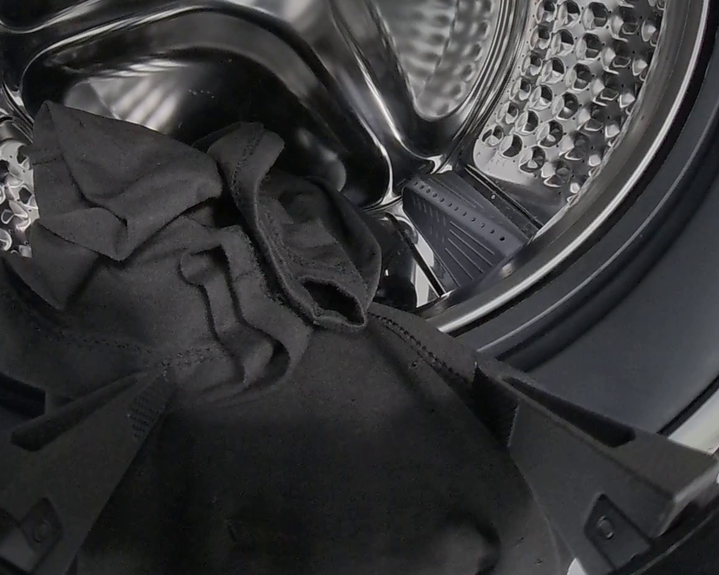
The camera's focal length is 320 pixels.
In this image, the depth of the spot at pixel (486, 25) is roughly 25 centimeters.
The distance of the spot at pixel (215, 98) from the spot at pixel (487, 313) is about 27 centimeters.
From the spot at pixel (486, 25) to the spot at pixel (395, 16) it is 11 centimeters.
